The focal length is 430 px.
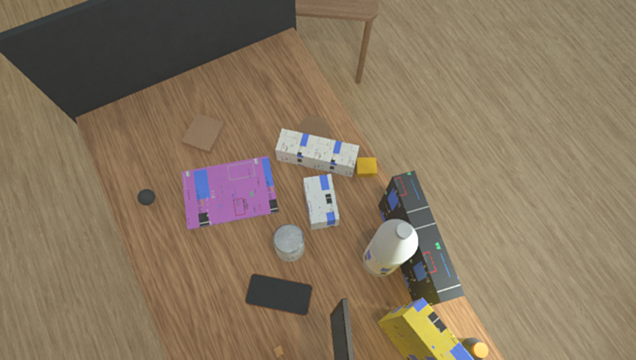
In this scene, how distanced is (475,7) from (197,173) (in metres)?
1.809

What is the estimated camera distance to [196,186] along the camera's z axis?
3.795 ft

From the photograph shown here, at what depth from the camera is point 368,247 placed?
1000mm

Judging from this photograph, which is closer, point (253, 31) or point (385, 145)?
point (253, 31)

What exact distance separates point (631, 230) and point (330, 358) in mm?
1551

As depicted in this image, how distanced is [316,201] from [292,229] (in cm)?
11.2

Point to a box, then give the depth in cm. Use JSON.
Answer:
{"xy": [316, 152], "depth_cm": 113.4}

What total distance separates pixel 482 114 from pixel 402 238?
4.623 feet

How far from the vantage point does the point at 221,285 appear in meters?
1.076

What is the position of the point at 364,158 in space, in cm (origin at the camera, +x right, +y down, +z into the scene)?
(12.9, -5.9, 117.5)

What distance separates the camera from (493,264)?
1759 mm

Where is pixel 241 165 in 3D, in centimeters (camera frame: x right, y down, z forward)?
(-21.3, -4.1, 118.1)

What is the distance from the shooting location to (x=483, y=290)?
1.720m

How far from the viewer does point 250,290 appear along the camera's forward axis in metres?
1.064

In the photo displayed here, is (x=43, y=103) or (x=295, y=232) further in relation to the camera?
(x=43, y=103)

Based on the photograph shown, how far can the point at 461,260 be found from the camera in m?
1.762

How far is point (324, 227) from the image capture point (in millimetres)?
1130

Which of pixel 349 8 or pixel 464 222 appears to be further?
pixel 464 222

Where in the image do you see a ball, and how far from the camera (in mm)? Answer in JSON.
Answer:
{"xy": [146, 196], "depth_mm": 1112}
